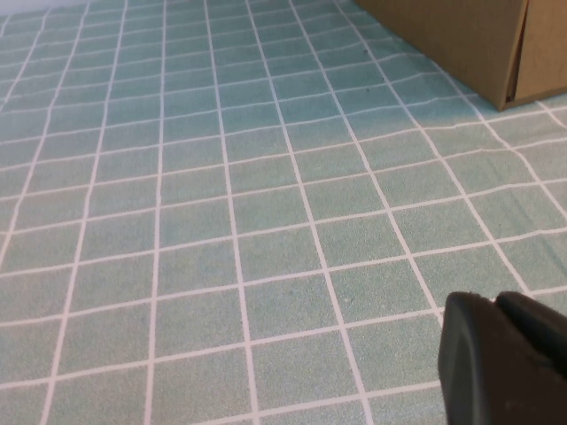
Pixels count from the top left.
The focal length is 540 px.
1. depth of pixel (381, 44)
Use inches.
18.9 in
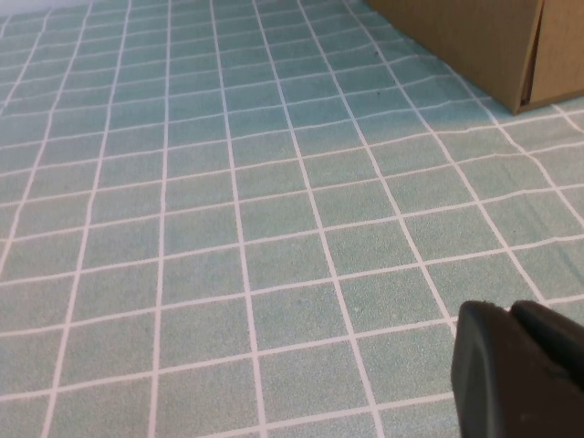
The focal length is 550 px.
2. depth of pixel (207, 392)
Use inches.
9.6 in
